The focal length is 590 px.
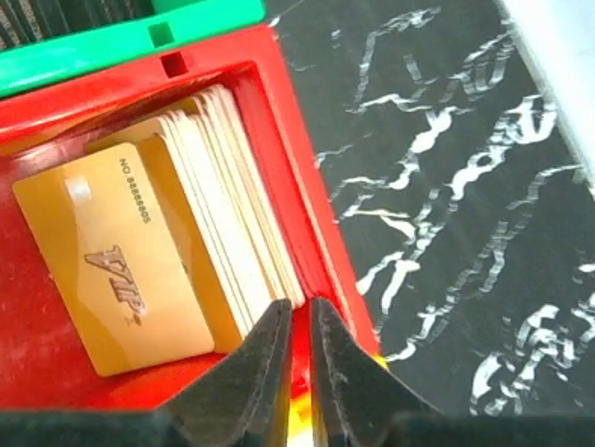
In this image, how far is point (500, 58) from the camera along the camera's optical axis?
13.20 inches

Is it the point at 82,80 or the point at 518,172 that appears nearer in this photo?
the point at 82,80

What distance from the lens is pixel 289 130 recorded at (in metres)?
0.20

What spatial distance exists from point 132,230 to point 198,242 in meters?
0.03

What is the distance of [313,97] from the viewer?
0.29 m

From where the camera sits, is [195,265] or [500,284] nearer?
[195,265]

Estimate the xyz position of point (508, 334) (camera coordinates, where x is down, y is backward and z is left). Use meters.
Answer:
(0.066, -0.347, -0.125)

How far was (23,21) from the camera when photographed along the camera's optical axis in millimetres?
215

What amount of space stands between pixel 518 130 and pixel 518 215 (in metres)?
0.05

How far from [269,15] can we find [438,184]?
0.410ft

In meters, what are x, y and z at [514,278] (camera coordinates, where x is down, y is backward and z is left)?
(0.033, -0.347, -0.128)

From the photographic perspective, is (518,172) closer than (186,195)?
No

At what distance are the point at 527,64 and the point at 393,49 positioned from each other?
0.311ft

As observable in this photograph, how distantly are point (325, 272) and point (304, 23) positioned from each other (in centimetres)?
13.4

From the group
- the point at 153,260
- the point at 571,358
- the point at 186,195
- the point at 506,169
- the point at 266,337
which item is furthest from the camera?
the point at 571,358

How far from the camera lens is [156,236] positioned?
0.730ft

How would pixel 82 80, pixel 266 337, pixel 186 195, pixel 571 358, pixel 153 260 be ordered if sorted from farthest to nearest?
pixel 571 358 → pixel 153 260 → pixel 186 195 → pixel 82 80 → pixel 266 337

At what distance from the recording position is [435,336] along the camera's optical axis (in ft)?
1.06

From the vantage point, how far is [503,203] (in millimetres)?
341

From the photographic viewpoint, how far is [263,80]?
18.8 cm

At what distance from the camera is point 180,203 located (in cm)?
20.9

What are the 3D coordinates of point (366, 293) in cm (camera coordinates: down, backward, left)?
(3.6, -30.4, -3.5)

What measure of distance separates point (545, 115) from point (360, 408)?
31.9cm
